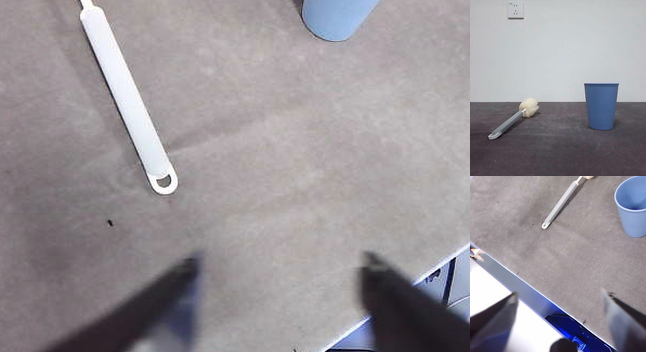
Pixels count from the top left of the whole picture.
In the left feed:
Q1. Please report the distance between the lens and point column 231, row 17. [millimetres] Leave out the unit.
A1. 459

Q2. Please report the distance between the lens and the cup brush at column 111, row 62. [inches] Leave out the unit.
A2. 15.4

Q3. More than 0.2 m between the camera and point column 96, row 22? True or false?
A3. True

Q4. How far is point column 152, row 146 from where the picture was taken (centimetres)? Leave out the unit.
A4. 37.2

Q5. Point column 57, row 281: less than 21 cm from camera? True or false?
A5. False

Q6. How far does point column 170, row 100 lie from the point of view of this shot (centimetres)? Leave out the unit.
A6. 40.7

